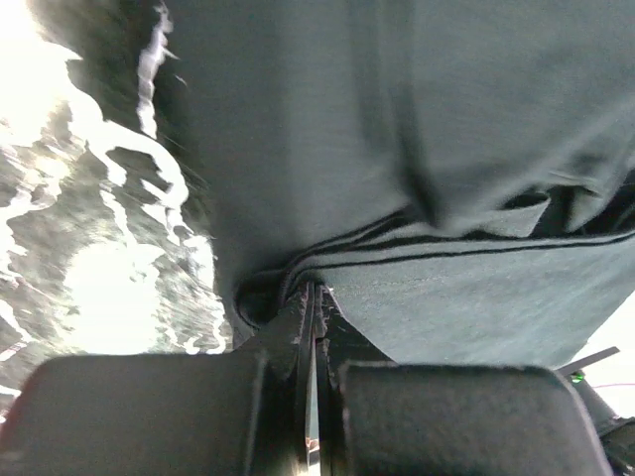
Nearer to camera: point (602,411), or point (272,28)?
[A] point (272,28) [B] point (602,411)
A
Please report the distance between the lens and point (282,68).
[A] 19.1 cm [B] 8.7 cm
B
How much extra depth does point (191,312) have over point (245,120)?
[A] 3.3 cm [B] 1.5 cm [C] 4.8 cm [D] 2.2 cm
C
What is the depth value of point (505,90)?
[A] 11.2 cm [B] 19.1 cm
A
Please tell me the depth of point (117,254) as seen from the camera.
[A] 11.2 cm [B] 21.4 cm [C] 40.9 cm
A
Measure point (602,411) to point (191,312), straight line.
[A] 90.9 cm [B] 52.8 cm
B
